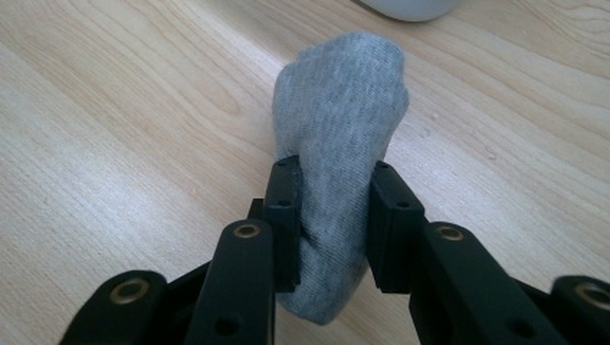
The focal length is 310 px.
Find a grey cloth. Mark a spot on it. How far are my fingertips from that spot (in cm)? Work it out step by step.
Where the fingertips would meet: pixel (329, 190), depth ≈ 11.2 cm
Grey cloth: pixel (341, 97), depth ≈ 8.5 cm
Ahead = object depth - fingertip depth = 8.5 - 11.2 = -2.7 cm
Right of the fingertips ≈ 0.1 cm
Down from the fingertips ≈ -2.7 cm
Distance = sqrt(ahead^2 + right^2 + down^2) = sqrt((-2.7)^2 + 0.1^2 + (-2.7)^2) = 3.8 cm
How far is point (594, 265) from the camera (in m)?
0.135
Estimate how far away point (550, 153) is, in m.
0.144
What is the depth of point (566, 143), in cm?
14.5
